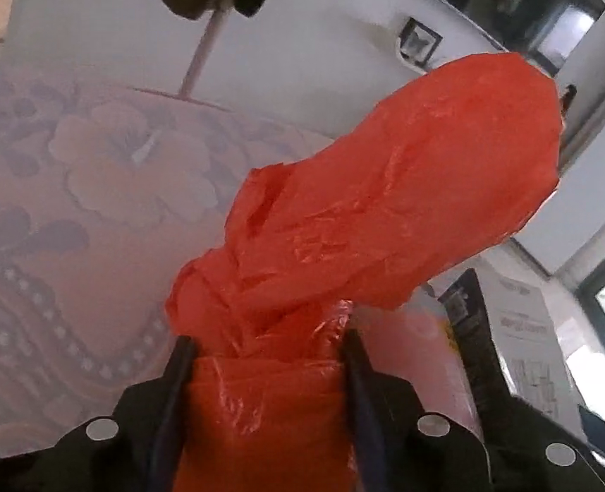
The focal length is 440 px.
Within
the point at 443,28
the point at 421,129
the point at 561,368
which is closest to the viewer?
the point at 421,129

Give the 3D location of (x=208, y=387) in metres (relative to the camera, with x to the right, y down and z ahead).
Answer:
(-0.021, 0.032, 0.092)

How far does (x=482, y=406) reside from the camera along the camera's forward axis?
14.7 centimetres

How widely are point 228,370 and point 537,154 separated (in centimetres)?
8.9

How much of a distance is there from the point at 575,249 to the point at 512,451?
293.9 centimetres

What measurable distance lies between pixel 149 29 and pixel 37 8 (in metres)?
0.433

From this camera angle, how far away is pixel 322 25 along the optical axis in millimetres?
1536

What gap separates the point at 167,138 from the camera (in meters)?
0.228

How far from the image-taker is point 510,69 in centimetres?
9.5

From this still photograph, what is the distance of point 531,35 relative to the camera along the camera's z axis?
1720 millimetres

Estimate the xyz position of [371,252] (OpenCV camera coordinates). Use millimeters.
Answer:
(16, 1, 101)

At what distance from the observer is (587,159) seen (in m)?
2.183

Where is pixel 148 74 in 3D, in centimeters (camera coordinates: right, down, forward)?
(-57.8, -65.3, 148.7)

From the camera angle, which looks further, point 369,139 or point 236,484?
point 369,139

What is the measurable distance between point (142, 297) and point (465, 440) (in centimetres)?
12.8

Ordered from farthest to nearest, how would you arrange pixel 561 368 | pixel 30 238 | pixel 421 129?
pixel 561 368
pixel 30 238
pixel 421 129

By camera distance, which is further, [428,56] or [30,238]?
[428,56]

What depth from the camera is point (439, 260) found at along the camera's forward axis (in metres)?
0.104

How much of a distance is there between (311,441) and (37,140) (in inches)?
7.22

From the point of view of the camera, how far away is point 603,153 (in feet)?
6.953

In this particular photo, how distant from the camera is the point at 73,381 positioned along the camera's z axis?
125 mm

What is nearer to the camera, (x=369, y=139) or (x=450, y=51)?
(x=369, y=139)

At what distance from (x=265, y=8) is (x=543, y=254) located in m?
2.255
